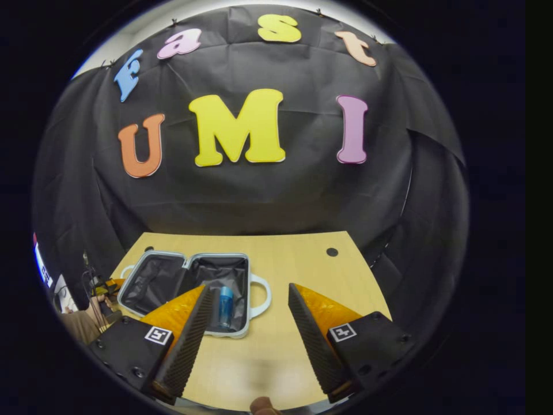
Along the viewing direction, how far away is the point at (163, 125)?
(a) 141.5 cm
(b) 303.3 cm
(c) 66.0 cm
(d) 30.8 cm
c
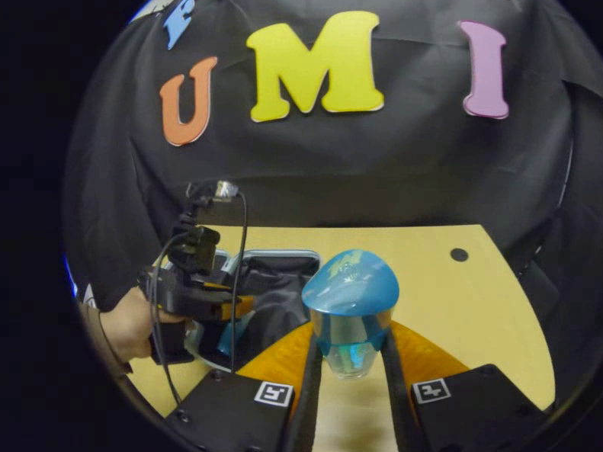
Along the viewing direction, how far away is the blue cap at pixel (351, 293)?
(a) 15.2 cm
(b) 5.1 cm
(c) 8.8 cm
c
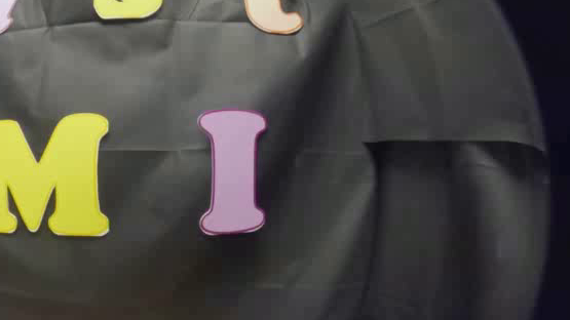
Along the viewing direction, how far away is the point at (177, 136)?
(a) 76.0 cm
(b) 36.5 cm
a
